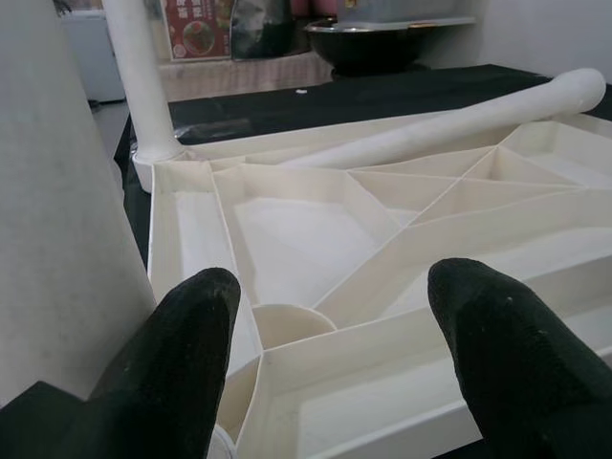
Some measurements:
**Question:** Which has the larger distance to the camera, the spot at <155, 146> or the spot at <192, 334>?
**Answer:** the spot at <155, 146>

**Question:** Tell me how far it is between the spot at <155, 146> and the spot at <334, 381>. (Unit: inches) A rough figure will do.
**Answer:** approx. 11 inches

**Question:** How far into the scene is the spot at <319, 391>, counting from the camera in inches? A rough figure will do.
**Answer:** approx. 7 inches

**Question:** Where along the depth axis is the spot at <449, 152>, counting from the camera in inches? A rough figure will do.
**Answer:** approx. 16 inches

